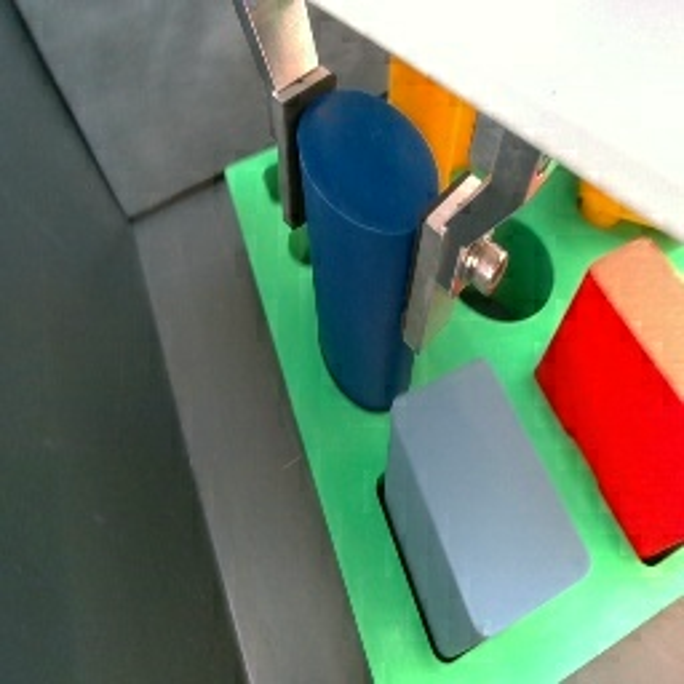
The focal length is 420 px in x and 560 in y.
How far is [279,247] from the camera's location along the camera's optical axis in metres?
0.22

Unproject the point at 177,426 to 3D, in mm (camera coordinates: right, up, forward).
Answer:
(-88, -34, 235)

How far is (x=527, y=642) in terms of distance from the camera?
139mm

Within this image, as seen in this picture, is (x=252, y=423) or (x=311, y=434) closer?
(x=311, y=434)

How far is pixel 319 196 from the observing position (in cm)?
12.5

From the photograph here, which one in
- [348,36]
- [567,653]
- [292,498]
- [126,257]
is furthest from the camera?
[348,36]

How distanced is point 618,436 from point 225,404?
18.7 cm

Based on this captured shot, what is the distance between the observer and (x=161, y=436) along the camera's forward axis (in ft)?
0.71

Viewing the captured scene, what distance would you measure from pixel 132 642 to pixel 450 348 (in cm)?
15.0

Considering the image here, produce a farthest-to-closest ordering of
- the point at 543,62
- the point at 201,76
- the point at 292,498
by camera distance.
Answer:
the point at 201,76
the point at 292,498
the point at 543,62

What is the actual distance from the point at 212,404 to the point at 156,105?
172 millimetres

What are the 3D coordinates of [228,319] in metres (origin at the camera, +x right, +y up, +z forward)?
(-0.067, 0.012, 0.265)

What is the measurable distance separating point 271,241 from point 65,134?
0.518 ft

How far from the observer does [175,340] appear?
0.26m

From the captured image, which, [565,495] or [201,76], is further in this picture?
[201,76]

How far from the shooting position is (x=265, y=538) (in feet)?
0.68

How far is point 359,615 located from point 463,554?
0.06 meters

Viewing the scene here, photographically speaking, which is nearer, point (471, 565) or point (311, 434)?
point (471, 565)

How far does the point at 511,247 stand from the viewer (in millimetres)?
226

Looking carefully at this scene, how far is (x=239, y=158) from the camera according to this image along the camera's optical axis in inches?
12.49

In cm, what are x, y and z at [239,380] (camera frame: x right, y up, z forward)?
(-5.6, -1.6, 24.6)

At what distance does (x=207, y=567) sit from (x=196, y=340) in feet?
0.34

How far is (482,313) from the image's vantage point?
25.0cm
